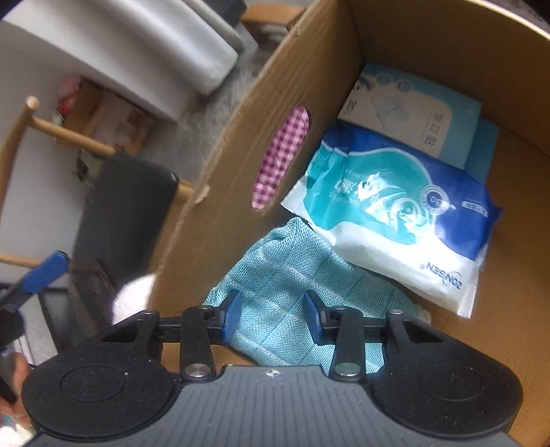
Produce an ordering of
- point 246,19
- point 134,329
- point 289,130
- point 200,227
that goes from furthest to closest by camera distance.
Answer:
1. point 246,19
2. point 289,130
3. point 200,227
4. point 134,329

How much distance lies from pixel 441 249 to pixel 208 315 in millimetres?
126

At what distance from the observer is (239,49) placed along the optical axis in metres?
0.900

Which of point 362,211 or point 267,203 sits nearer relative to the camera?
point 362,211

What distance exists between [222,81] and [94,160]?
0.698 metres

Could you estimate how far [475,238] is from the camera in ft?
0.376

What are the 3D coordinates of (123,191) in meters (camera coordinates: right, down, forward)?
(-0.292, -0.083, 0.435)

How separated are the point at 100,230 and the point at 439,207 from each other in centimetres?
56.9

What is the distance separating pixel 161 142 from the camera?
104.4 cm

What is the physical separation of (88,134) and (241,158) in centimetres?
107.8

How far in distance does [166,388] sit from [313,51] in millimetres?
186

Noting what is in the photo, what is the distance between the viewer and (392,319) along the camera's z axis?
0.081 meters

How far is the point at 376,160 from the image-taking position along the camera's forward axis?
15.2 cm

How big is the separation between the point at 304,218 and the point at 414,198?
0.071 metres

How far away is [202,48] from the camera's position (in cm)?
74.6

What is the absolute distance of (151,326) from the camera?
7.7cm

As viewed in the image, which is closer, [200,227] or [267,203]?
[200,227]

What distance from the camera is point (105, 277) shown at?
0.420 m

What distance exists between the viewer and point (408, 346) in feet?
0.201

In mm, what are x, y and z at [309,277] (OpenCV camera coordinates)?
(22, 26, 152)

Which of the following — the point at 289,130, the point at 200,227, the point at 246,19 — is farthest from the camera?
the point at 246,19

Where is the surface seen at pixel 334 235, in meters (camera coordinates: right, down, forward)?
(0.036, 0.001, 0.148)

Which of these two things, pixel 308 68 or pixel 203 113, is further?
pixel 203 113
